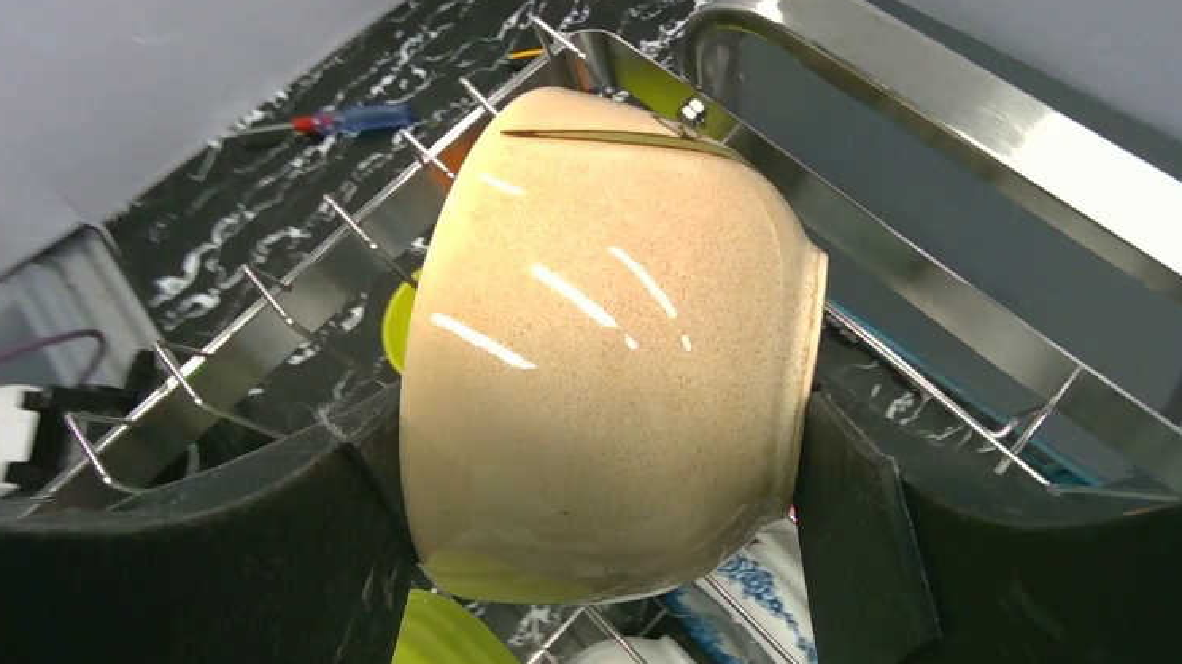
- width across the beige bowl near (617, 318): 68 mm
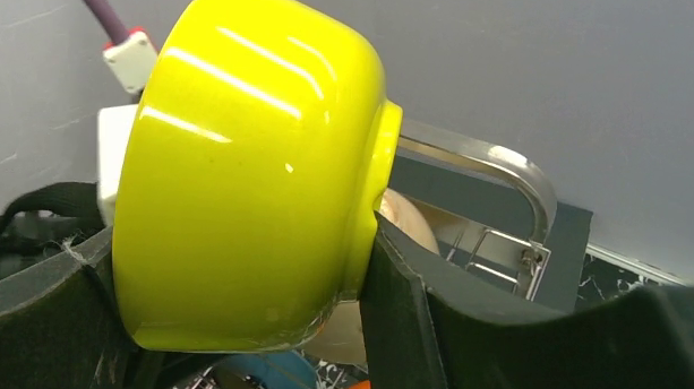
- width across the lime-yellow bowl near (256, 166): 57 mm
